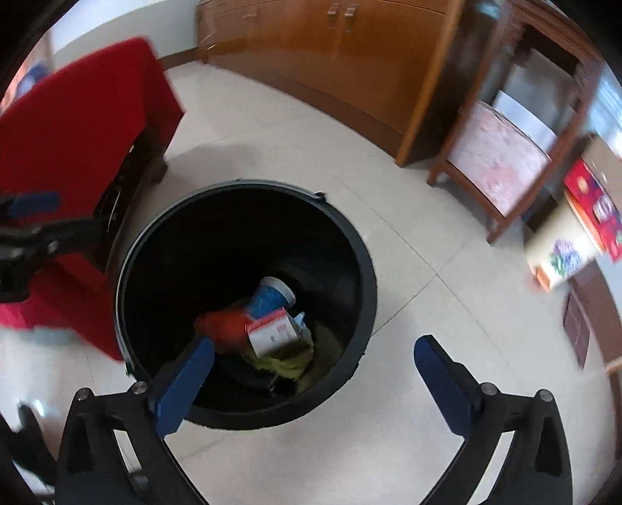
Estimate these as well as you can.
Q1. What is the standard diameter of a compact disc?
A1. 120 millimetres

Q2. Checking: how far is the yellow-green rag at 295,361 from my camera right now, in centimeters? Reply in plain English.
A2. About 33.6 centimetres.

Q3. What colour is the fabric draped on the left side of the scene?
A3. The fabric is red.

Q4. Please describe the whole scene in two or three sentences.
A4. A black container holding a few small items stands on a light tiled floor, with dark gripper parts visible along the lower and left edges. A brown wooden cabinet and a wooden-framed piece of furniture stand in the background. Red fabric is draped on the left, and a pale container with a floral design is visible on the right.

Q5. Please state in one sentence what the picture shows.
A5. The picture shows a round black bin with several discarded-looking items inside, standing on a pale tiled floor among wooden furniture, with gripper jaws in the foreground.

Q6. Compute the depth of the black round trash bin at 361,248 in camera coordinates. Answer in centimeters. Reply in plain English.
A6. 22.2 centimetres from the camera.

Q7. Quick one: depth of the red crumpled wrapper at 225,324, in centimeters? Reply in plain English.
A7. Roughly 30.1 centimetres from the viewpoint.

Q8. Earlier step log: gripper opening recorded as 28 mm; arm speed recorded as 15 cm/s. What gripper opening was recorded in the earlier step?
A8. 28 mm

